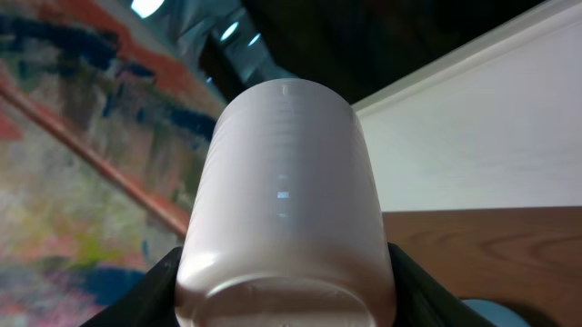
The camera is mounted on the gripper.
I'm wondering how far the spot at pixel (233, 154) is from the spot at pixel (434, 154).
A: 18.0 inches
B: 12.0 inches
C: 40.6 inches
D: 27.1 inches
D
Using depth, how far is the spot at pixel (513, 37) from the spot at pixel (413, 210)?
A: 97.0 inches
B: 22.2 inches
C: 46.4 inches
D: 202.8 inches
B
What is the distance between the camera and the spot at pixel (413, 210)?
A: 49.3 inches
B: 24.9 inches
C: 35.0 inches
C
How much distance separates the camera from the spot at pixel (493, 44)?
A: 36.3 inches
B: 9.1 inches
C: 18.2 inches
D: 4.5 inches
C
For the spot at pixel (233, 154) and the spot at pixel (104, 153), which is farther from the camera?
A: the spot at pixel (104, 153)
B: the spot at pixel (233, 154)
A
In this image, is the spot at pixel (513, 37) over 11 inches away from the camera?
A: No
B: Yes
B
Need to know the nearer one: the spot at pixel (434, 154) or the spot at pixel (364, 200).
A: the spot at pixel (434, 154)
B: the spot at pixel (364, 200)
B
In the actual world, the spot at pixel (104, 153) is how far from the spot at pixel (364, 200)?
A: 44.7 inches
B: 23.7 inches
A
